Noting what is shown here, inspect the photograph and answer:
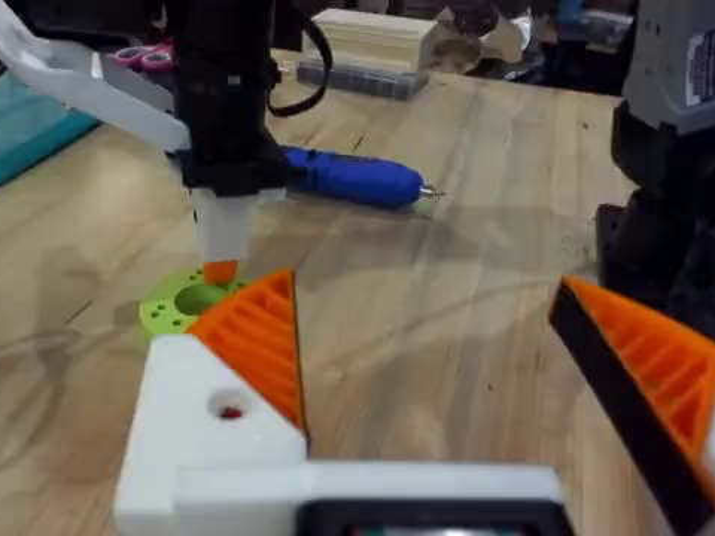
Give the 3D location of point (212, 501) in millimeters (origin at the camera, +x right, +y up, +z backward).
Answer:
(-28, -44, -101)

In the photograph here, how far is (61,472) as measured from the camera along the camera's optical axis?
0.971 ft

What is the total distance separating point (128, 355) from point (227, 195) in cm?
14.4

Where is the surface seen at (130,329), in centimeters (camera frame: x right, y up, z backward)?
(-17.0, -4.6, -39.3)

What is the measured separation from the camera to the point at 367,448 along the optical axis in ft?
1.085

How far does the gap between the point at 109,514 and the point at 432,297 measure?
0.284m

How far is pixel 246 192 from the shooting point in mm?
324

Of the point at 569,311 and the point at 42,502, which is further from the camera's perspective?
the point at 42,502

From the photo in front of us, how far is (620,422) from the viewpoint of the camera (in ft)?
0.553

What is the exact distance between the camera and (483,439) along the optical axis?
345 millimetres

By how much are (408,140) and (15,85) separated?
46.2cm

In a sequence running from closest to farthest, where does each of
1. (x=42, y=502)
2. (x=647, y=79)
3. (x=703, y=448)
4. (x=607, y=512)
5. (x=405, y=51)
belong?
(x=703, y=448) → (x=42, y=502) → (x=607, y=512) → (x=647, y=79) → (x=405, y=51)

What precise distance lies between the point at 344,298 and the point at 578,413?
0.608 ft

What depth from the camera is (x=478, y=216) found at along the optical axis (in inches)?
22.33

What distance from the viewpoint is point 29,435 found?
313 mm

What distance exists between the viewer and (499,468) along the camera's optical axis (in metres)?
0.108

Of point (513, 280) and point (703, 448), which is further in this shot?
point (513, 280)

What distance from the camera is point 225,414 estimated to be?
134 millimetres

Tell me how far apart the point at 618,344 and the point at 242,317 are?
0.390 ft

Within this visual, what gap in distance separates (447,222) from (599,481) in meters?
0.284

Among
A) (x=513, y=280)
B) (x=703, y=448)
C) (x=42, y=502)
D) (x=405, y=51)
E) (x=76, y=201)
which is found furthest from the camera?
(x=405, y=51)

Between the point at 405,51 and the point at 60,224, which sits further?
the point at 405,51

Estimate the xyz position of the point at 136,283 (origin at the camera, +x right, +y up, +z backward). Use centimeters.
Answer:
(-18.4, -1.3, -43.6)
